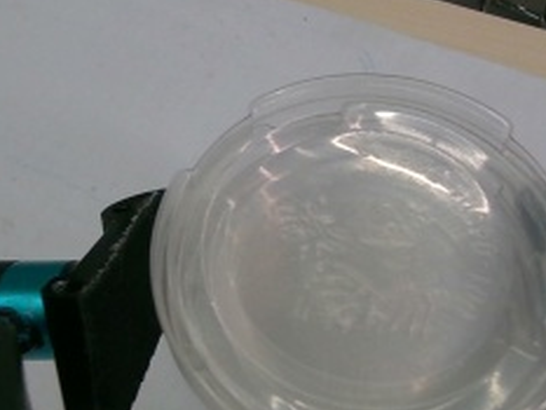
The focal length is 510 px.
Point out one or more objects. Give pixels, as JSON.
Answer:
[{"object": "clear plastic cup", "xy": [373, 294]}]

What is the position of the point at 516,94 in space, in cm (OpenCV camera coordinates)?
(15.3, -6.9, 31.3)

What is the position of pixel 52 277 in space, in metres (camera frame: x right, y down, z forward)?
(-0.034, 0.011, 0.081)

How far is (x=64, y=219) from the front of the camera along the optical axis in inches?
11.07

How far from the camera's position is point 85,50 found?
356 millimetres

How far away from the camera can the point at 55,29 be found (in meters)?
0.370

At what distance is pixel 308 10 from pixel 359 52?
5.7 centimetres

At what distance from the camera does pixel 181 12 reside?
0.373 meters

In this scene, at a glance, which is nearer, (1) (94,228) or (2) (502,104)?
(1) (94,228)

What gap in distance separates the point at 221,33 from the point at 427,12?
0.160 meters

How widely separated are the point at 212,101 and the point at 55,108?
0.100 metres

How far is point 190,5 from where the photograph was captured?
14.83 inches

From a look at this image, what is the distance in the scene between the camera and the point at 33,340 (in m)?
0.078

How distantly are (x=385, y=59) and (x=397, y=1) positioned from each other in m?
0.091

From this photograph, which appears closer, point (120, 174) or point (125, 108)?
point (120, 174)

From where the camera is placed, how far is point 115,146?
0.307m

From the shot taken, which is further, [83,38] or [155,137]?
[83,38]

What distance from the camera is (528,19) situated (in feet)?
4.083
